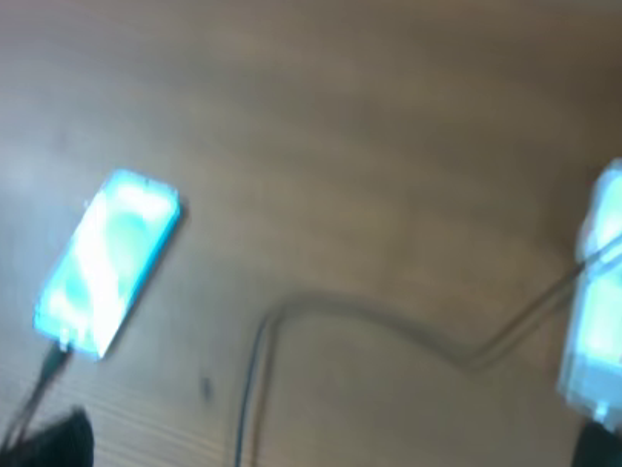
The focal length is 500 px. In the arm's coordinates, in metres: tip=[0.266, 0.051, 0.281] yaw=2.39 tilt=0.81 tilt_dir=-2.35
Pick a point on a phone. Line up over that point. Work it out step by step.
Phone: pixel (119, 238)
Going straight down, the gripper lands at: (323, 454)
Error right in the image: about -0.178 m
Error up in the image: about 0.170 m
Image right, in the arm's axes = (cos(yaw), sin(yaw)) = (cos(2.39), sin(2.39)) = (-0.731, 0.683)
Image up, in the arm's axes = (-sin(yaw), cos(yaw)) = (-0.683, -0.731)
Move = error right * image right + error up * image up = -0.178 * (-0.731, 0.683) + 0.170 * (-0.683, -0.731) = (0.014, -0.246) m
New position = tip + move = (0.266, 0.051) + (0.014, -0.246) = (0.280, -0.195) m
Length of the move = sqrt(0.014^2 + (-0.246)^2) = 0.246 m
Already lined up (within 0.02 m)? 0.246 >= 0.02, so no
